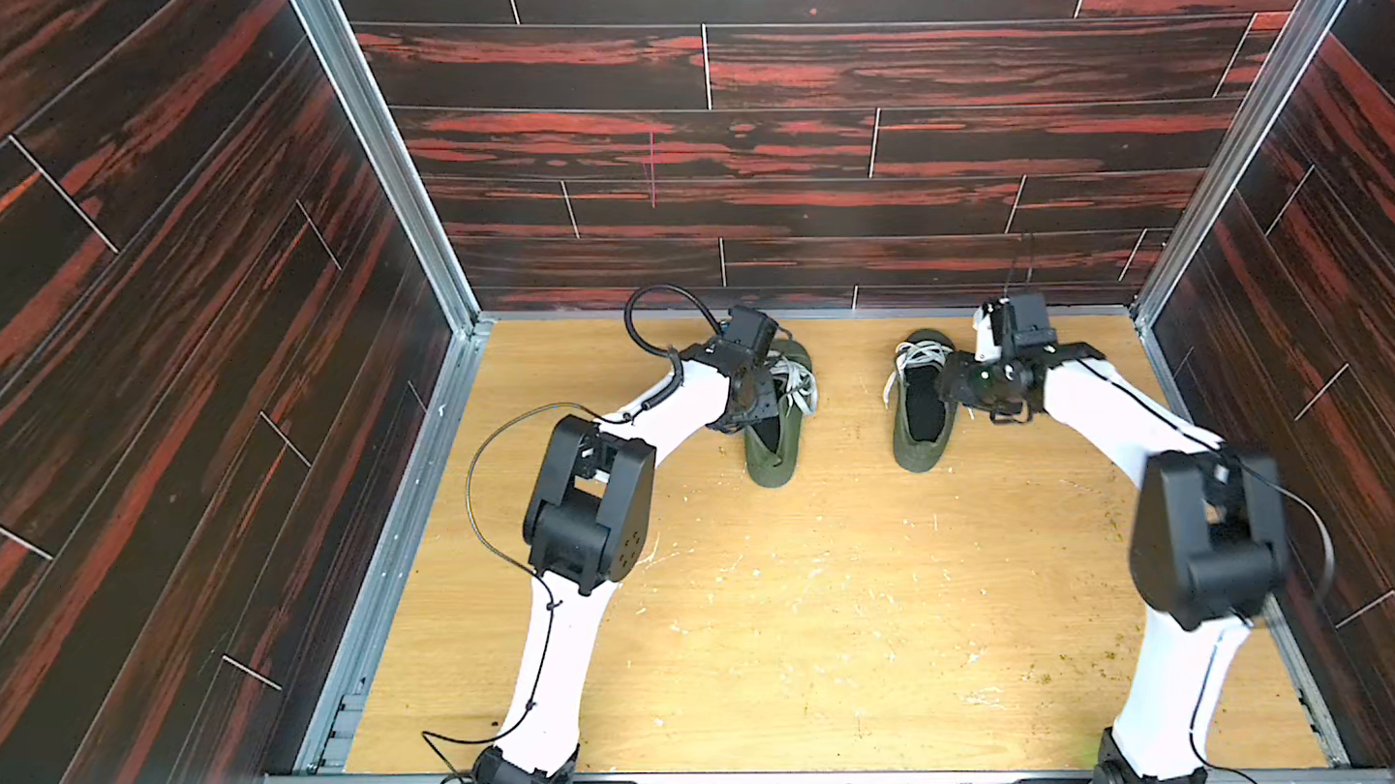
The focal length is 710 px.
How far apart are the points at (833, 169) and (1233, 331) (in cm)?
62.1
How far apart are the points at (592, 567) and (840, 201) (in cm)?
66.8
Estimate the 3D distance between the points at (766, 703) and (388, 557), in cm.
56.8
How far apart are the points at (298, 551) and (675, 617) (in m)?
0.453
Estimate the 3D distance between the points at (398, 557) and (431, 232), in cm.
48.7
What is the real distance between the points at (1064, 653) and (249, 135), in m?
1.096
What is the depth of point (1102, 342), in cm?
118.6
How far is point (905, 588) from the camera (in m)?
0.920
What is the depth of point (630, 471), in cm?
59.1
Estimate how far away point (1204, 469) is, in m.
0.563
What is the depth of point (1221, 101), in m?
0.958
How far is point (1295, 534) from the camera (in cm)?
91.3
